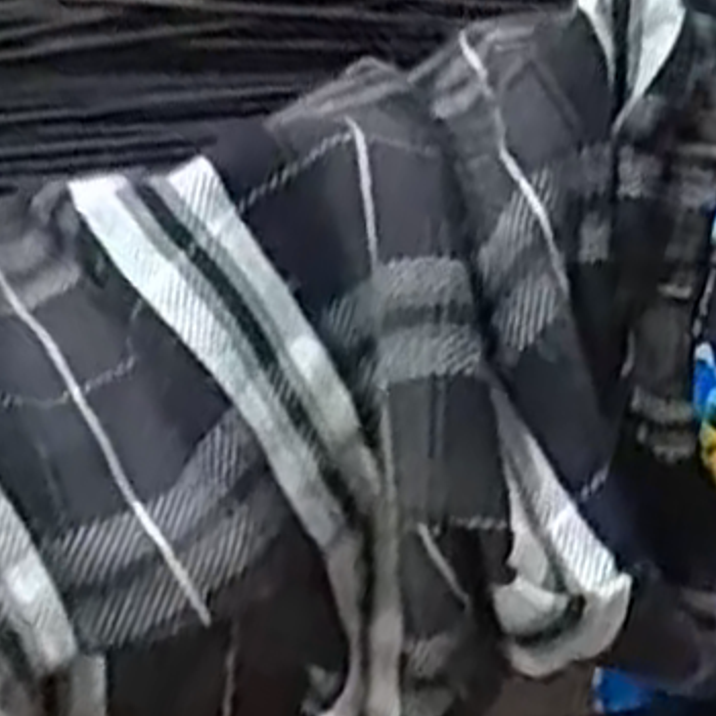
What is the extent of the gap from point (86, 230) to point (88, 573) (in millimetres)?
52

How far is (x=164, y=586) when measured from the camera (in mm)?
219

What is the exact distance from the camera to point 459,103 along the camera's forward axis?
26.7cm

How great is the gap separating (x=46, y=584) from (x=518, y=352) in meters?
0.073

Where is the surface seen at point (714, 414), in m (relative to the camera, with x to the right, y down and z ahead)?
(0.051, 0.008, 0.237)

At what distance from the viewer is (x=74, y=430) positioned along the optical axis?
0.225 m

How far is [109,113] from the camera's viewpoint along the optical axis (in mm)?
422

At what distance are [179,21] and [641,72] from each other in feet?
0.717

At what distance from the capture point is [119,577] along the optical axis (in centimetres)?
21.8

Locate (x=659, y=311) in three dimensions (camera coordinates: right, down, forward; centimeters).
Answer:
(4.5, -0.7, 24.3)

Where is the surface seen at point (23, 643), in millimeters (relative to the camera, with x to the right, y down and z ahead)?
(-46, 39, 221)

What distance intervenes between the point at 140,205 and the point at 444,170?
45 mm

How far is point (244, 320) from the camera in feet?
0.759

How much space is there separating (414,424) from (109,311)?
47 millimetres

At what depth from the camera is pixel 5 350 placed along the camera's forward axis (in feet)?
0.757

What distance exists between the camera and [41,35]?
431 mm

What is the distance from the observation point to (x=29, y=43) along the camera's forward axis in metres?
0.429
